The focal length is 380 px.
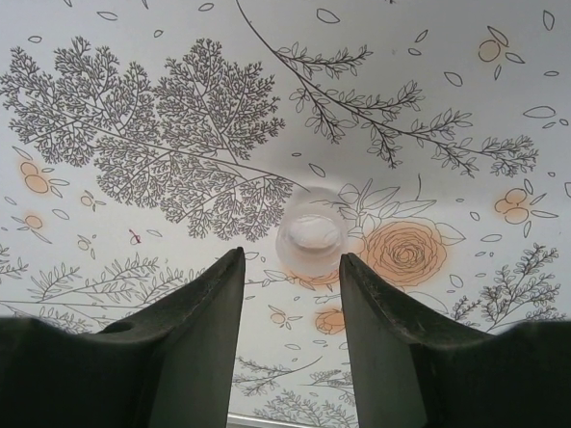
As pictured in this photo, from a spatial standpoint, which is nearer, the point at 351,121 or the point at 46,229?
the point at 351,121

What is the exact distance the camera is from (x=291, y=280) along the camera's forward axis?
7.70 inches

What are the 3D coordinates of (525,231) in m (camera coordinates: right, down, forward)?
(0.107, 0.008, 0.165)

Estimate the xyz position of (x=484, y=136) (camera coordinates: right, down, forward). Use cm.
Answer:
(7.9, -3.1, 14.7)

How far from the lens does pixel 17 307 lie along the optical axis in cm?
23.2

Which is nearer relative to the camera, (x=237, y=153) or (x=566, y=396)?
(x=566, y=396)

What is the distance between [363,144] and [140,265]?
132 mm

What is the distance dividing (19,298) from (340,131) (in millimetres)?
213

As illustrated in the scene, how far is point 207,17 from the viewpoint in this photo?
13.8 cm

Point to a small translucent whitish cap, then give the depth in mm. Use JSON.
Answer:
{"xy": [313, 237], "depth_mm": 180}

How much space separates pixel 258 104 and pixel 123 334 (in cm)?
10.8

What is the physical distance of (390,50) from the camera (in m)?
0.14

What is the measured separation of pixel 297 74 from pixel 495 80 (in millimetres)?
73

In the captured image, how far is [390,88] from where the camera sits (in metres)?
0.14

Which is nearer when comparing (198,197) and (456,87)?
(456,87)

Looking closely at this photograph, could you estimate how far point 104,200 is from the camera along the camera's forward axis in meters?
0.18

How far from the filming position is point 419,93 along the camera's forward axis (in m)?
0.14

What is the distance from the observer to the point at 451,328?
7.3 centimetres
